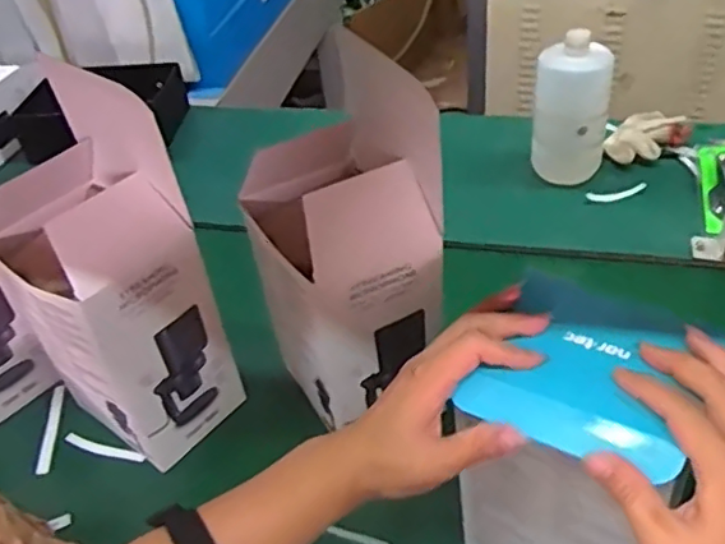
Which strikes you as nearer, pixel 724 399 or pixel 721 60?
pixel 724 399

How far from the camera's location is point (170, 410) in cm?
68.4

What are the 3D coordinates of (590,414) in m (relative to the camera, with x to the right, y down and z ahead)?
(0.139, 0.087, 0.430)

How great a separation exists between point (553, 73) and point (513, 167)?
0.15 metres

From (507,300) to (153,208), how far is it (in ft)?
1.02

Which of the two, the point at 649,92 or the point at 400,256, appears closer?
the point at 400,256

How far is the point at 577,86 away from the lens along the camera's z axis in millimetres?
919

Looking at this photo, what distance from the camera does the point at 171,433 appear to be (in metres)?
0.70

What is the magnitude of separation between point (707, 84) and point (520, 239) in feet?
4.00

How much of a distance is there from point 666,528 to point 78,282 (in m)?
0.45

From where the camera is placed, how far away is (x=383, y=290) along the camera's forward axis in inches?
23.19

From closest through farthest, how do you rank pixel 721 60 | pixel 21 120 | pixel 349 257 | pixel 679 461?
pixel 679 461, pixel 349 257, pixel 21 120, pixel 721 60

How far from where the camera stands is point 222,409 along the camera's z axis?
0.74m

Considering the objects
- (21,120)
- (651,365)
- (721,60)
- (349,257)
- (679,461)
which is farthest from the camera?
(721,60)

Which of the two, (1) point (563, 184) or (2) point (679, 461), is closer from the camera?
(2) point (679, 461)

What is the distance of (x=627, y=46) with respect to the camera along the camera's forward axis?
74.81 inches

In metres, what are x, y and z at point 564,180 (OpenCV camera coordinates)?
(0.290, -0.131, 1.013)

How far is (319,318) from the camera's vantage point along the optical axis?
1.960 ft

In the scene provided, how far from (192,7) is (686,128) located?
105.0cm

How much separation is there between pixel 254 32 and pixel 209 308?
4.188 ft

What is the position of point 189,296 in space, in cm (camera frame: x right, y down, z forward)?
(-15.7, 2.3, 65.1)

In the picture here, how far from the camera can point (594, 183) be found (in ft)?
3.31

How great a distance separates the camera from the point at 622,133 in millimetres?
1073
